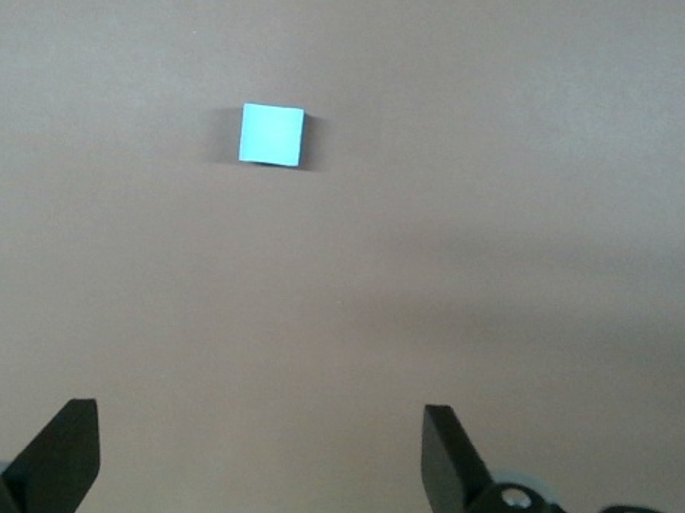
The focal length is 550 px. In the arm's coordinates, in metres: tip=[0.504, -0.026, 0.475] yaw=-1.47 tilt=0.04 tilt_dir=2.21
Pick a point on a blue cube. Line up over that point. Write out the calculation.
Blue cube: at (270, 128)
Where the gripper would land: (300, 238)
Gap right in the image ≈ -0.026 m
Gap up in the image ≈ 0.120 m
Image right, in the arm's axes = (cos(yaw), sin(yaw)) = (cos(-1.47), sin(-1.47)) = (0.101, -0.995)
Image up, in the arm's axes = (-sin(yaw), cos(yaw)) = (0.995, 0.101)
Move = gap right * image right + gap up * image up = -0.026 * (0.101, -0.995) + 0.120 * (0.995, 0.101) = (0.117, 0.038) m
Goal = tip + move = (0.504, -0.026) + (0.117, 0.038) = (0.621, 0.012) m
Length of the move = sqrt(0.117^2 + 0.038^2) = 0.123 m
Lined up before moving (within 0.02 m)? 0.123 >= 0.02, so no
